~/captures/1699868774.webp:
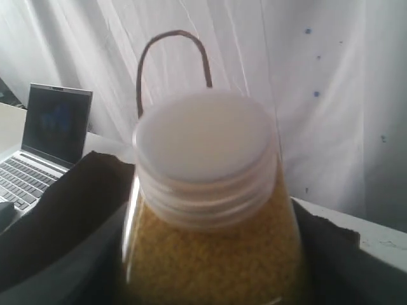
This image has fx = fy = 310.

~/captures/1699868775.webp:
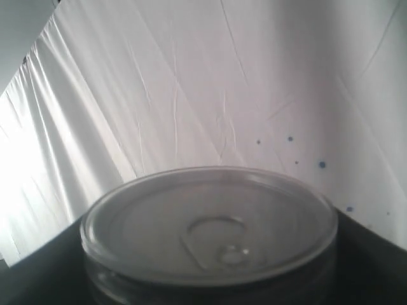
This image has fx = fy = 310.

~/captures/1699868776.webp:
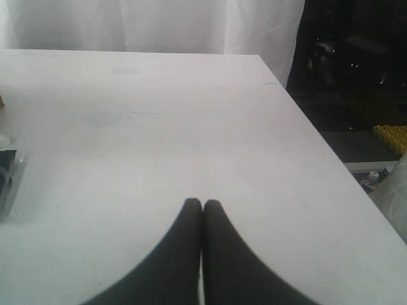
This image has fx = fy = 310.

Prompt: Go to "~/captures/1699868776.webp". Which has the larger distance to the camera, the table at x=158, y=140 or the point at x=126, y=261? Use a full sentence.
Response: Of the table at x=158, y=140 and the point at x=126, y=261, the more remote from the camera is the table at x=158, y=140.

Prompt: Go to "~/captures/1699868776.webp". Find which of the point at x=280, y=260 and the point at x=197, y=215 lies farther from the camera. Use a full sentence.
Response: Between the point at x=280, y=260 and the point at x=197, y=215, the one lying at greater depth is the point at x=280, y=260.

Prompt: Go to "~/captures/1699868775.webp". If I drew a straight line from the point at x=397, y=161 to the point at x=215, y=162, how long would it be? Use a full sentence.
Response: A straight line from the point at x=397, y=161 to the point at x=215, y=162 would be 28.7 cm long.

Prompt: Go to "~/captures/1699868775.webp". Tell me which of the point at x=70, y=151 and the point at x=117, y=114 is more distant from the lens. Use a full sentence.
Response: Of the two, the point at x=70, y=151 and the point at x=117, y=114, the farther is the point at x=70, y=151.

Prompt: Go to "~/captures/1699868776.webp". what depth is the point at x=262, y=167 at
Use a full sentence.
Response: The picture puts the point at x=262, y=167 at a depth of 40.5 cm.

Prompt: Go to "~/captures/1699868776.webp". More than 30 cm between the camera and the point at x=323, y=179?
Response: yes

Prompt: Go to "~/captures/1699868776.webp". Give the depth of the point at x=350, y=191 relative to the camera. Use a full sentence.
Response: The distance between the camera and the point at x=350, y=191 comes out to 37.5 cm.

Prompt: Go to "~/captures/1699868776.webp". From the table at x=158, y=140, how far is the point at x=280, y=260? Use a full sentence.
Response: The vector from the table at x=158, y=140 to the point at x=280, y=260 has a length of 22.9 cm.

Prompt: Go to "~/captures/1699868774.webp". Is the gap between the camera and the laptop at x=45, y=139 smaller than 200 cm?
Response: yes

